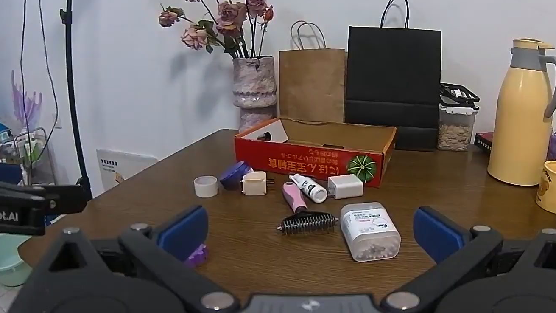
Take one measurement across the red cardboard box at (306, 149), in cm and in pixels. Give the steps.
Physical size ≈ 32.5 cm
Opposite edges: (235, 144), (390, 157)
Apparent size = √((390 - 235)² + (157 - 144)²) = 156 px
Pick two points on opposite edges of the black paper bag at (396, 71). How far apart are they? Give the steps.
Physical size ≈ 24.6 cm
Opposite edges: (346, 69), (440, 73)
Apparent size = √((440 - 346)² + (73 - 69)²) = 94 px
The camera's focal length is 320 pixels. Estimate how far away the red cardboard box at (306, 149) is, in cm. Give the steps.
Depth = focal length · physical size / apparent size = 320 · 32.5 / 156 = 66.7 cm
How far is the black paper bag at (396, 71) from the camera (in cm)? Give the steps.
Depth = focal length · physical size / apparent size = 320 · 24.6 / 94 = 83.7 cm
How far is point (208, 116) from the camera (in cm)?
106.8
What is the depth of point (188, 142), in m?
1.114
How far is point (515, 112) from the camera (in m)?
0.545
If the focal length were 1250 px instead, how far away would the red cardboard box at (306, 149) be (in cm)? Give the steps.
Depth = focal length · physical size / apparent size = 1250 · 32.5 / 156 = 260.4 cm
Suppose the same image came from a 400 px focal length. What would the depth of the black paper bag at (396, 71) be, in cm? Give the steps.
Depth = focal length · physical size / apparent size = 400 · 24.6 / 94 = 104.7 cm
